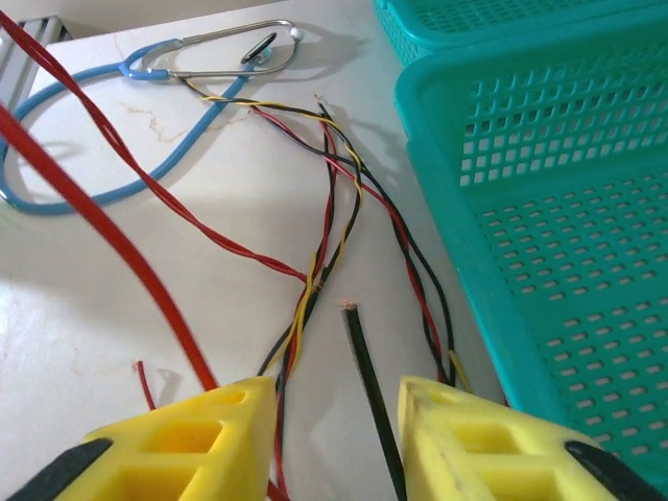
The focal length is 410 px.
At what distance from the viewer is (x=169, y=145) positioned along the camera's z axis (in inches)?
14.55

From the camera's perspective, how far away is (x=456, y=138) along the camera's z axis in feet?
0.87

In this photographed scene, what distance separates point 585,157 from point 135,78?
421 mm

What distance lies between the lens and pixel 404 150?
0.34m

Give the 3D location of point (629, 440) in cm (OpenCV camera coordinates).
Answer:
(15.8, 10.1, 21.5)

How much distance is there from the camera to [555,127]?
0.28 meters

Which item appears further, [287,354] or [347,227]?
[347,227]

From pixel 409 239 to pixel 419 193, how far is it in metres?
0.04

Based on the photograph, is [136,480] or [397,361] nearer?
[136,480]

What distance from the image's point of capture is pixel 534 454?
6.1 cm

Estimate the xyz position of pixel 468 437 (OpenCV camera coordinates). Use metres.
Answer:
(0.024, 0.033, 0.071)

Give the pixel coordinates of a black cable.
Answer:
(367, 386)

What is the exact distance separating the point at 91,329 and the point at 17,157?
21.4 cm

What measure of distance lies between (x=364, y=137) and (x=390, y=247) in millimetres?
113

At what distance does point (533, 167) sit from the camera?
0.30m

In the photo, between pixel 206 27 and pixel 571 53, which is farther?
pixel 206 27

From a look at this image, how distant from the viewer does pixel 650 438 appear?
214 millimetres

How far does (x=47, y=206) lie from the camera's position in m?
0.34
